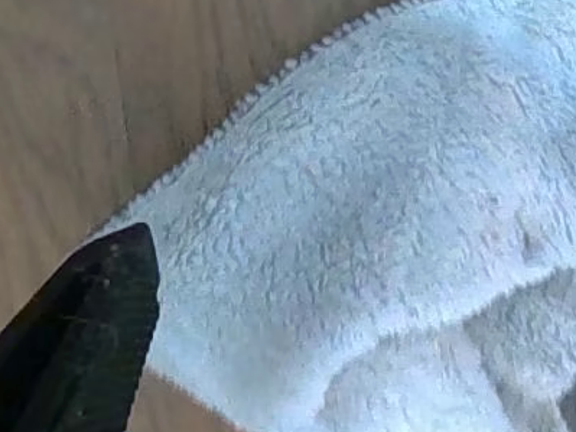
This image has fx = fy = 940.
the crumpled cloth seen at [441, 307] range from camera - 19.0 cm
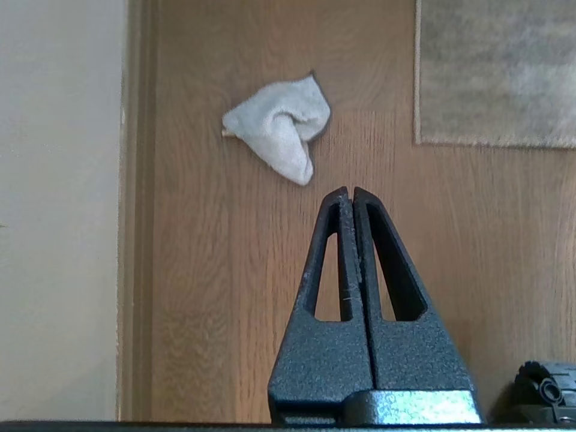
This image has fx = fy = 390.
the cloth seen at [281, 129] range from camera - 54.1 cm
